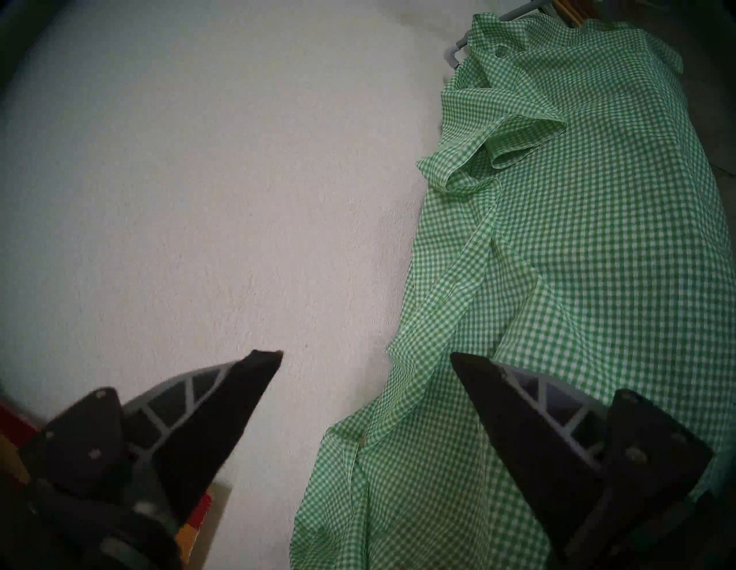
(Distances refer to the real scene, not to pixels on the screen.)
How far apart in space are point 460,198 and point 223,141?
0.253 meters

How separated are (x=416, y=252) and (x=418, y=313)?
7.7 centimetres

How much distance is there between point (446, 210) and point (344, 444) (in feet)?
0.928

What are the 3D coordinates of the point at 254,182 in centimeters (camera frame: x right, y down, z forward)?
(-11.8, -10.7, 28.6)

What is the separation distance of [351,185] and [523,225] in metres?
0.210

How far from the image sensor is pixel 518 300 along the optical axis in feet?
0.734

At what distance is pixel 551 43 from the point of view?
1.040 ft

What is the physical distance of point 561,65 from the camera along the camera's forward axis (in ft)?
0.907

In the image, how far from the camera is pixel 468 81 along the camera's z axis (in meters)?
0.385

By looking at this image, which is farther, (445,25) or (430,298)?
(445,25)

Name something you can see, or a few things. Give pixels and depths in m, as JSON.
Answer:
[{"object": "green-and-white checked cloth", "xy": [578, 238], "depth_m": 0.206}]

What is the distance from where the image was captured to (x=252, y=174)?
0.934ft

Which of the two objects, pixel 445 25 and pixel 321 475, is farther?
pixel 445 25

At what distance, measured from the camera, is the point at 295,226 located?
1.028 feet

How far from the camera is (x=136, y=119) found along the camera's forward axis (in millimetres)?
217

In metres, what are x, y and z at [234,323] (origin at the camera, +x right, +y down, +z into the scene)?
(-0.133, 0.041, 0.275)

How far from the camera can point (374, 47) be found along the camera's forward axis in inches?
15.02

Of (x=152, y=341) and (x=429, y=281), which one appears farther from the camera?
(x=429, y=281)
